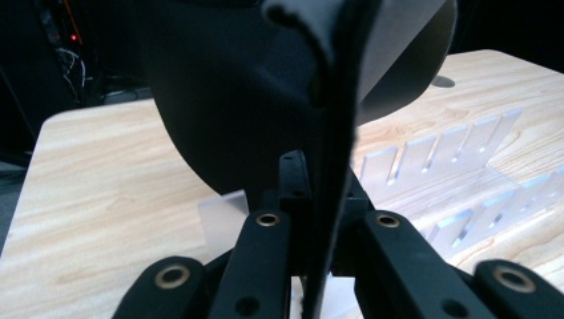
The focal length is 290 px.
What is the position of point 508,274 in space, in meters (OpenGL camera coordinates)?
(0.046, -0.023, -0.058)

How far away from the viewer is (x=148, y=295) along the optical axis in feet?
0.173

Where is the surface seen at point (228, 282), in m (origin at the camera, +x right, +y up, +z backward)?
(-0.010, -0.023, -0.055)

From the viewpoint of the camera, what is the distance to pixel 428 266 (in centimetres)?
5.9

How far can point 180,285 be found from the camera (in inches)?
2.18

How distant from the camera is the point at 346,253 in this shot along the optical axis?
8.3cm

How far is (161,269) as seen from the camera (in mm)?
59

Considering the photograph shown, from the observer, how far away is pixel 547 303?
0.051m

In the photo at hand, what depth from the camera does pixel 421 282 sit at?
55 mm

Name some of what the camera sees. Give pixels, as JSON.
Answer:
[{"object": "rack", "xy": [459, 165]}, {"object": "dish", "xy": [226, 100]}]

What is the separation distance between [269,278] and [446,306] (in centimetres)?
3.2

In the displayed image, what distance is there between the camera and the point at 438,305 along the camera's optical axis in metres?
0.050
